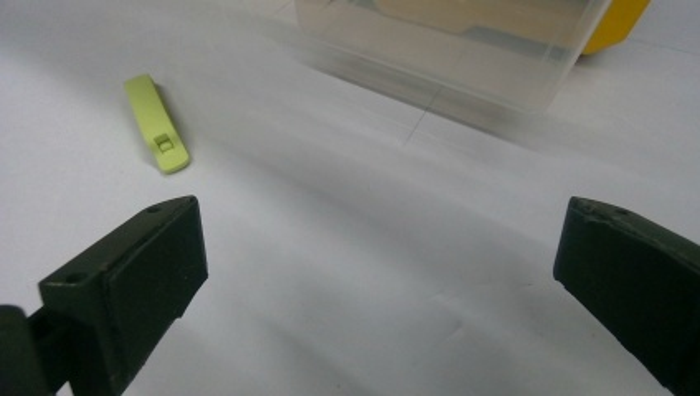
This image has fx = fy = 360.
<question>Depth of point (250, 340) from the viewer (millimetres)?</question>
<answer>Depth: 116 mm.</answer>
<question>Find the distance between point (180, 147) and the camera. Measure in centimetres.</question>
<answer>That's 15.5 cm.</answer>
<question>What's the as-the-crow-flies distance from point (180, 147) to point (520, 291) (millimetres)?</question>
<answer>My estimate is 146 mm.</answer>
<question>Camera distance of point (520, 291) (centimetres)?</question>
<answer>Estimated at 12.3 cm.</answer>
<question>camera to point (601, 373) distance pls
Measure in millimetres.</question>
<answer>I'd estimate 108 mm.</answer>
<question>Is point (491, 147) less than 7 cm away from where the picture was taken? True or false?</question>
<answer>False</answer>
